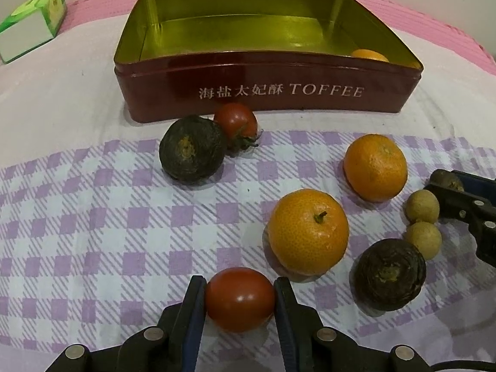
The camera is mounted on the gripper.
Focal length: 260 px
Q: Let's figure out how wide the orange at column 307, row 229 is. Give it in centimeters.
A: My estimate is 3.9 cm.
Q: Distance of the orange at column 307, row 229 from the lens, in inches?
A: The orange at column 307, row 229 sits about 4.4 in away.
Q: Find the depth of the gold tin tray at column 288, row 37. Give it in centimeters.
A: Its depth is about 23.2 cm.
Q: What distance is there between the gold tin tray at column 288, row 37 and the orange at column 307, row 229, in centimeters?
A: About 22.9 cm, straight-line.
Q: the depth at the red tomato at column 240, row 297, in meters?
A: It's roughly 0.102 m from the lens.
